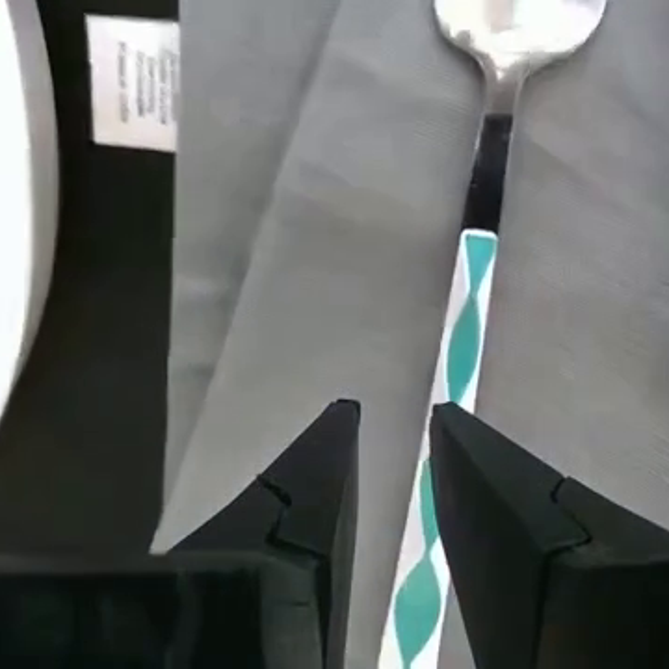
### Which vertical adjustment, up or down in the camera picture, aims the jaws straight at the spoon?
up

### Check whether the teal-and-white handle sits less than 0.4 inches away from the jaw tips. True or false?
false

### would 0.3 inches of forward travel leave the gripper short of the spoon
True or false?
true

### Does the spoon sit on the left-hand side of the gripper in this picture? True or false?
false

